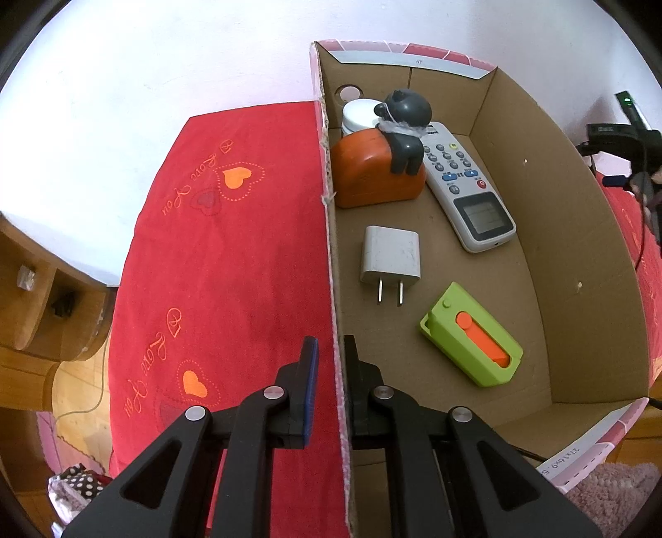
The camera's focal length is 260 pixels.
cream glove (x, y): Not in view
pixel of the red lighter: Not in this picture
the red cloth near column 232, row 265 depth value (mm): 178
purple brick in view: No
